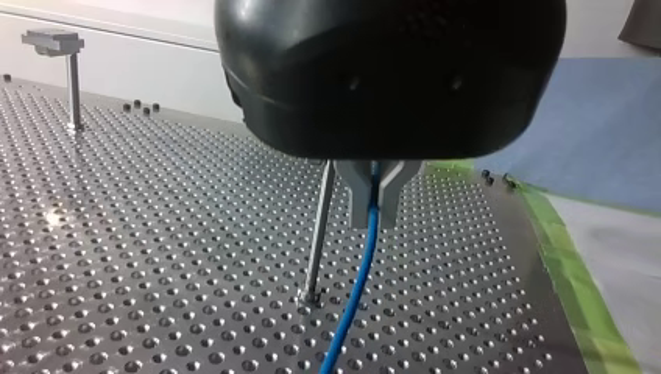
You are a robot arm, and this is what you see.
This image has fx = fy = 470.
Between the spot at (173, 91) and the post seen at (315, 240), the one lying at greater depth is the spot at (173, 91).
Out of the spot at (268, 261) and the spot at (296, 335), the one further from the camera is the spot at (268, 261).
The camera's distance to the spot at (217, 228) comes out to 41.5 cm.
In the real scene, the spot at (413, 217) and the post seen at (315, 240) are separated by 20.6 cm, point to point.
